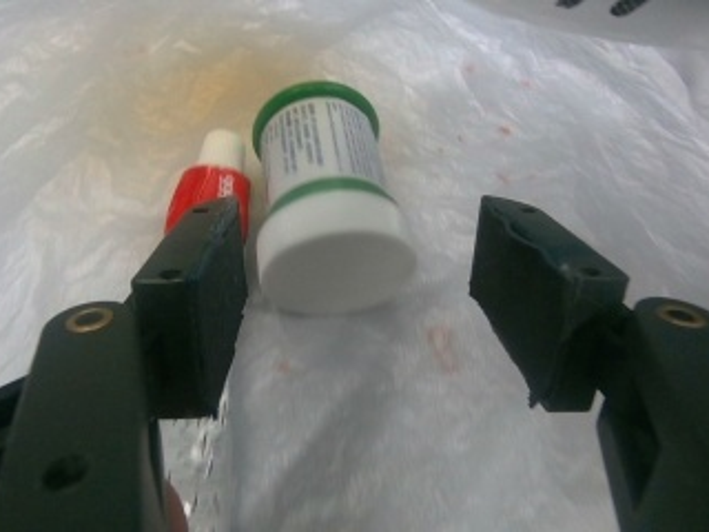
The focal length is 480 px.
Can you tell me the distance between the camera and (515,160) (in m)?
0.185

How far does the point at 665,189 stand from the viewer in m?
0.191

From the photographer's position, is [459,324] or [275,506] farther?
[459,324]

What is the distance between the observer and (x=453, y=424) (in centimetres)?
12.7

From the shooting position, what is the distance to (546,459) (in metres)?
0.126

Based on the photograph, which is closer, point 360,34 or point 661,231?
point 661,231

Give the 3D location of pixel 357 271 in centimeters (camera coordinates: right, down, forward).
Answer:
(0.1, 0.1, 12.3)

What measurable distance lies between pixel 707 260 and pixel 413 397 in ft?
0.408

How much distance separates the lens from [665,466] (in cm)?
6.1

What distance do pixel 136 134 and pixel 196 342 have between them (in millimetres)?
111

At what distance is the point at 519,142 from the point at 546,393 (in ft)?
0.427

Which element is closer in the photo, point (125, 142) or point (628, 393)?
point (628, 393)

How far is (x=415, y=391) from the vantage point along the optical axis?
0.425ft

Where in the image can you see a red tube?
(209, 191)

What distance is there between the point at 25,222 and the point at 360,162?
0.320ft

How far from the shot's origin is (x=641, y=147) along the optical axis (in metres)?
0.203

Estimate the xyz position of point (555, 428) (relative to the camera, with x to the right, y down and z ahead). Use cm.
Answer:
(5.4, 4.4, 13.1)

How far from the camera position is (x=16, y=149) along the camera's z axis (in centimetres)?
14.7

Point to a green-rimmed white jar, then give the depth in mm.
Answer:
(331,205), 111 mm
